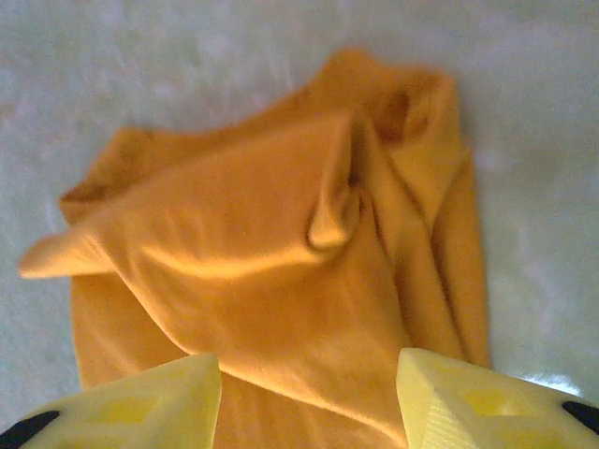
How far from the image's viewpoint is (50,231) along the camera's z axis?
0.916 ft

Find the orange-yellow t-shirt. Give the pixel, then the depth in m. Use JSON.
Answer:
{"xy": [280, 252], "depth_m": 0.120}

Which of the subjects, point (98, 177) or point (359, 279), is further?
point (98, 177)

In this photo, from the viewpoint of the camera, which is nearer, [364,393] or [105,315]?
[364,393]

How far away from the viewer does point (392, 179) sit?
0.117 metres

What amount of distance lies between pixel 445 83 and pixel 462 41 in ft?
0.045

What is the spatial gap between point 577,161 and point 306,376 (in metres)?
0.109

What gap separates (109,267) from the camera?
0.506ft

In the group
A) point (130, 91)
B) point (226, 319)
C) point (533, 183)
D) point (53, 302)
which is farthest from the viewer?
point (53, 302)

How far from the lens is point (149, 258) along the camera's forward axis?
0.142m

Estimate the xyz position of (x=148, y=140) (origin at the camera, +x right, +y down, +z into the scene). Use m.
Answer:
(-0.083, -0.045, 0.195)

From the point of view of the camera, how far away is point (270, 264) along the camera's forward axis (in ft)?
0.408

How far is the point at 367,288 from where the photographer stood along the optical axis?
119mm

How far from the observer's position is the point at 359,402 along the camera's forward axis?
0.121m

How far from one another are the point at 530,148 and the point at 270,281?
9.5cm

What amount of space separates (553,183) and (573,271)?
29 mm

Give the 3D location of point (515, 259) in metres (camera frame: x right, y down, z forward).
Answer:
(0.072, 0.012, 0.122)

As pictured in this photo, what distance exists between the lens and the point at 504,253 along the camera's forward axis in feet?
0.405
